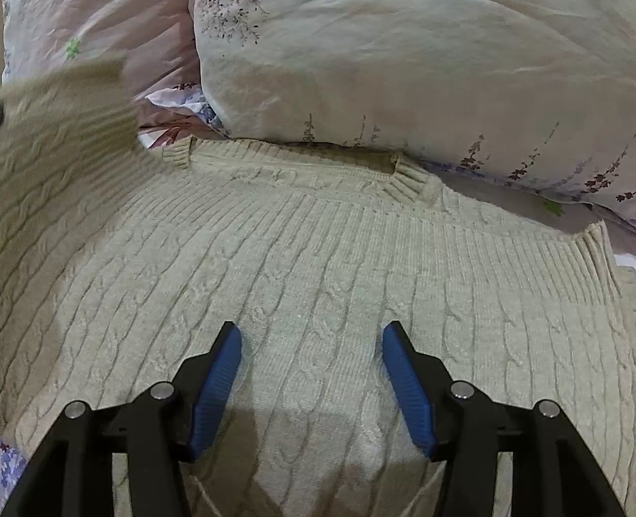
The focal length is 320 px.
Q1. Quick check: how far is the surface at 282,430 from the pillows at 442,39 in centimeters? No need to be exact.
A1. 19

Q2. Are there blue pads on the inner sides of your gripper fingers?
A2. Yes, both have them.

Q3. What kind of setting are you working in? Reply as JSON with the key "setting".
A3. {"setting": "a bed or similar soft furnishing with pillows"}

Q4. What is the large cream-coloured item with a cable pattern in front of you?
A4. It is a cable-knit sweater.

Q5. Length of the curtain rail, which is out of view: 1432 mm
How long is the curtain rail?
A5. 1432 mm

